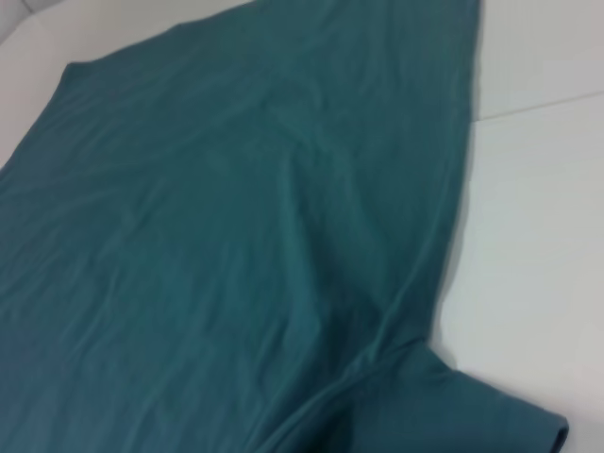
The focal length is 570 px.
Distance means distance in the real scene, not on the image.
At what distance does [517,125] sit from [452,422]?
0.185 m

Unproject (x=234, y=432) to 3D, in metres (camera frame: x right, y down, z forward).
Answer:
(-0.036, 0.100, 0.282)

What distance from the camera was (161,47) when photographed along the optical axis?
0.682m

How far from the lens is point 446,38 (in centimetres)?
43.2

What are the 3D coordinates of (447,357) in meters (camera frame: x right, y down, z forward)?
(0.064, 0.058, 0.262)

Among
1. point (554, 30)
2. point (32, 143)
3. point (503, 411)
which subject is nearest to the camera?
point (503, 411)

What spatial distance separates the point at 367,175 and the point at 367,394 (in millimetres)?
152

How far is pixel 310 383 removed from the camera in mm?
278

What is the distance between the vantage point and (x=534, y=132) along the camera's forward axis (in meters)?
0.330

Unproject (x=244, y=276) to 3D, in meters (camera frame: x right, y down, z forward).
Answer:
(-0.039, 0.029, 0.351)

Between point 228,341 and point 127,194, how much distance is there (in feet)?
0.710

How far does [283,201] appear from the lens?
38.5cm

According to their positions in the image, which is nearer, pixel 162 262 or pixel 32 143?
pixel 162 262

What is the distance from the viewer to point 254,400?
28.8cm

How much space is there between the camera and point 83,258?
0.449 m

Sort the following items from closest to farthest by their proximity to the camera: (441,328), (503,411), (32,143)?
(503,411)
(441,328)
(32,143)

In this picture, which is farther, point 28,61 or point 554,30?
point 28,61

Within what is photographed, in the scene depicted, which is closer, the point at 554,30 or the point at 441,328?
the point at 441,328

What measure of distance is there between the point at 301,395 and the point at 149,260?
182 millimetres

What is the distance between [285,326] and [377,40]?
27.4 cm

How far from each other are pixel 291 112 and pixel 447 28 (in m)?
0.135

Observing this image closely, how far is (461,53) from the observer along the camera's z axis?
0.412 meters

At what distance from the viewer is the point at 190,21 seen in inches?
27.67
